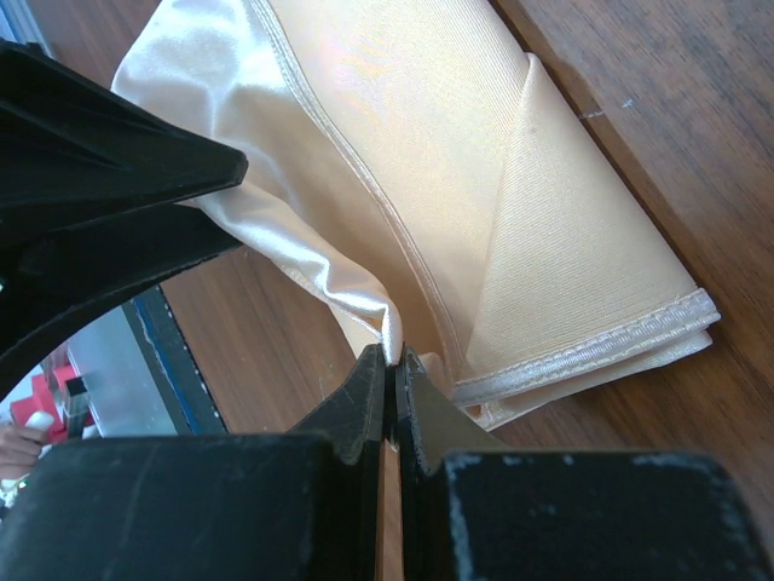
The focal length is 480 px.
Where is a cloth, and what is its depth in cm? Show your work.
Location: (426, 187)
Endpoints: (293, 278), (553, 85)
Apparent size = sqrt((553 - 293)**2 + (278 - 85)**2) = 324 px
Physical size ~ 10.6 cm
Depth = focal length * physical size / apparent size = 480 * 10.6 / 324 = 15.7 cm
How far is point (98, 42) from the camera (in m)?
0.349
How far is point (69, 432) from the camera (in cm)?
93.2
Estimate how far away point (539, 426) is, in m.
0.157
